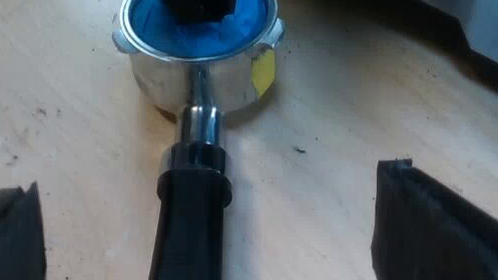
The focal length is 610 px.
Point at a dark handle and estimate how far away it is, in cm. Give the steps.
Position in the image: (184, 278)
Opposite edges: (156, 239), (221, 245)
Size in pixels = √((221 - 156)² + (245 - 239)²) = 65 px
Physical size ≈ 2.0 cm
Distance = focal length × physical size / size in pixels = 610 × 2.0 / 65 = 18.8 cm
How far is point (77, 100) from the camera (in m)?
0.25
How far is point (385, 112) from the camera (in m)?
0.25
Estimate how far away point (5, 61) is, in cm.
26.8
